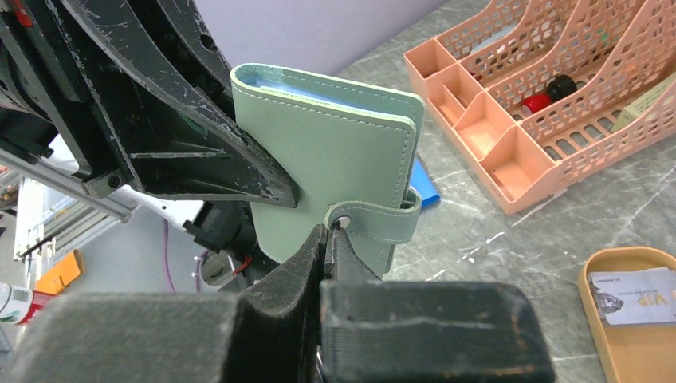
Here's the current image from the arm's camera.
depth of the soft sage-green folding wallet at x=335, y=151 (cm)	13.3
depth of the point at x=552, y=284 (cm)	45.4
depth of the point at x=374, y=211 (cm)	14.1
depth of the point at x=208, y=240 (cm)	51.3
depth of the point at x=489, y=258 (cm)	49.6
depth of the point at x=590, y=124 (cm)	53.7
